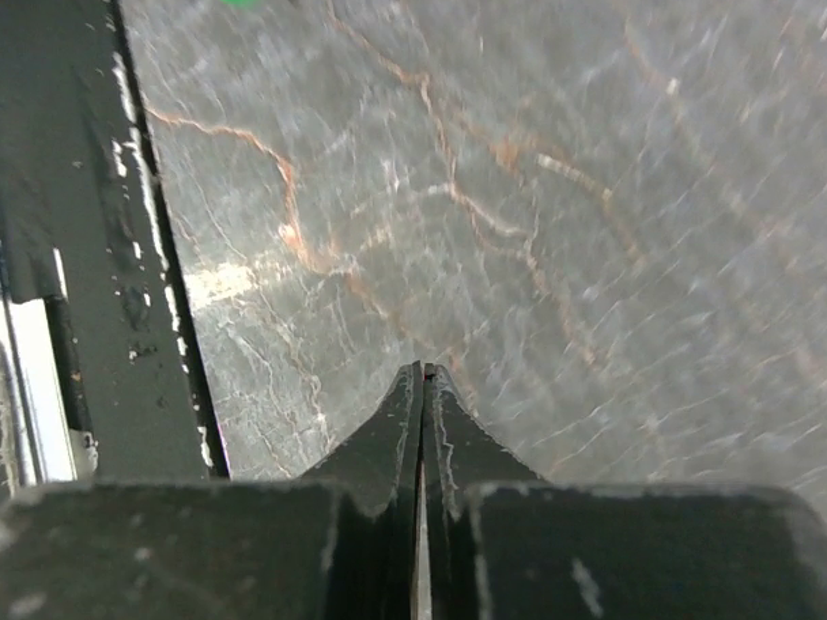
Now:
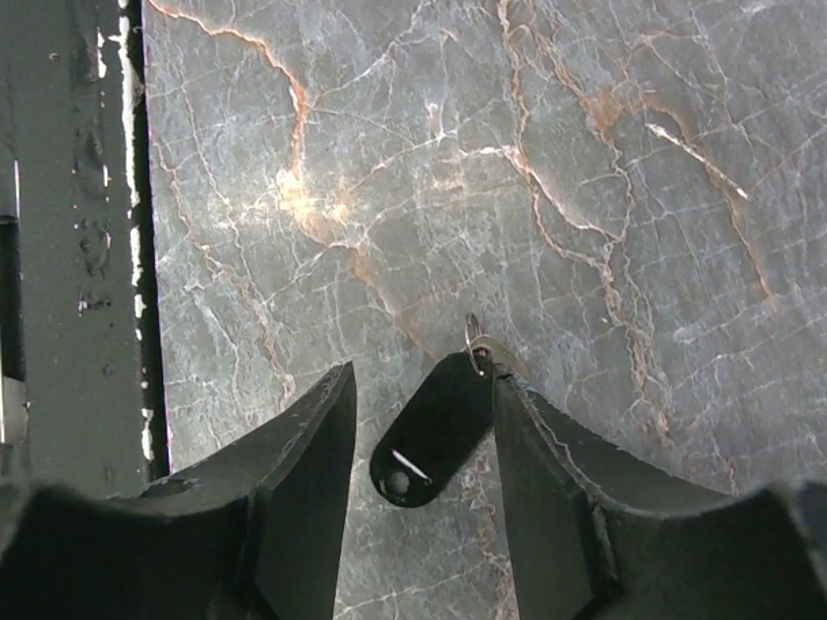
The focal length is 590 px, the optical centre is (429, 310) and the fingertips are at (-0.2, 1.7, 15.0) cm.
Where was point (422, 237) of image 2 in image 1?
[397, 256]
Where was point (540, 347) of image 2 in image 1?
[496, 319]
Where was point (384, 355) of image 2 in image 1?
[384, 347]
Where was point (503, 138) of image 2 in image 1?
[442, 178]
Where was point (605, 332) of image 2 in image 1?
[539, 301]
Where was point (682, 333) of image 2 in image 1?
[589, 292]
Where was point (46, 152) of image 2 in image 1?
[83, 239]
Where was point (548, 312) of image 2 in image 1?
[496, 294]
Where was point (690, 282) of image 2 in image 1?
[587, 257]
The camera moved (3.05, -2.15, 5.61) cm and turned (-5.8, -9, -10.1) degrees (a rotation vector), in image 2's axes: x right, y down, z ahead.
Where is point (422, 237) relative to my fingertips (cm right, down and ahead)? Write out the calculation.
Match in image 1: (397, 256)
Lens distortion: small
Corrected for the turn = (397, 256) rotated by (5.8, 9, 10.1) degrees = (505, 198)
Shift in x = 505 - 422 = 83 px
Pixels from centre = 505 - 429 = 76 px
Depth = (focal length * move right - pixels from centre * move ahead) / shift = (590 * 3.05 - 76 * 5.61) / 83 = (1799.5 - 426.36) / 83 = 1373.14 / 83 = 16.5 cm
Right of the camera = (x - centre x) * depth / focal length = (422 - 429) * 16.5 / 590 = -0.2 cm
Down from the camera = (y - centre y) * depth / focal length = (237 - 310) * 16.5 / 590 = -2.0 cm
From the fingertips = (right, down, depth) - fingertips = (-0.2, -2.0, 16.5) - (-0.2, 1.7, 15.0) = (0.0, -3.7, 1.5) cm
Is that point where the fingertips would close? no
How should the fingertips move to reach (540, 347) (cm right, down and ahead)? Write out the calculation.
Match in image 1: (496, 319)
Lens distortion: small
Corrected for the turn = (496, 319) rotated by (5.8, 9, 10.1) degrees = (595, 279)
Shift in y = 279 - 347 = -68 px
Pixels from centre = 279 - 310 = -31 px
Depth = (focal length * move down - pixels from centre * move ahead) / shift = (590 * (-2.15) - (-31) * 5.61) / (-68) = (-1268.5 - (-173.91)) / (-68) = -1094.59 / (-68) = 16.1 cm
Right of the camera = (x - centre x) * depth / focal length = (540 - 429) * 16.1 / 590 = 3.0 cm
Down from the camera = (y - centre y) * depth / focal length = (347 - 310) * 16.1 / 590 = 1.0 cm
From the fingertips = (right, down, depth) - fingertips = (3.0, 1.0, 16.1) - (-0.2, 1.7, 15.0) = (3.2, -0.7, 1.1) cm
Is that point where the fingertips would close? maybe
